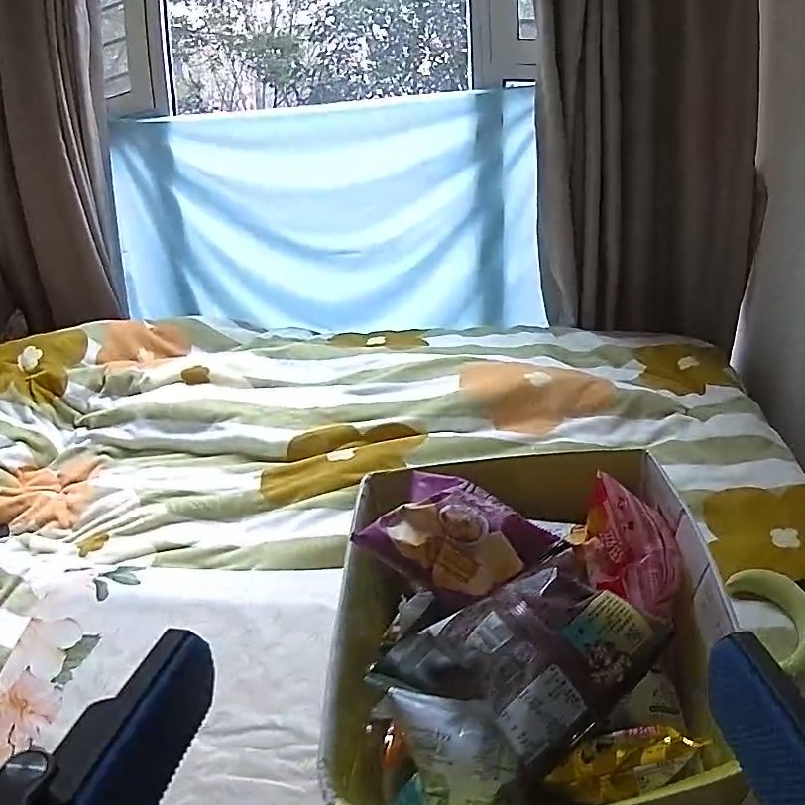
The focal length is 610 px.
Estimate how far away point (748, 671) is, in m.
0.100
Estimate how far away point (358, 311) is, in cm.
170.2
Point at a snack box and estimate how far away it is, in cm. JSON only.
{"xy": [543, 486], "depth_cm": 52.7}
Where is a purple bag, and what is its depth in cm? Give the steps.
Position in the image: (455, 540)
Edges: (426, 587), (490, 494)
Span in pixels = sqrt((490 - 426)^2 + (587 - 494)^2) = 113 px
Real span: about 8.0 cm
Distance from the camera = focal length * real span / span in pixels = 610 * 8.0 / 113 = 43.2 cm
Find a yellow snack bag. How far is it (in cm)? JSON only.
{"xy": [637, 759], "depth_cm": 33.4}
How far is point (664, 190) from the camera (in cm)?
135.9
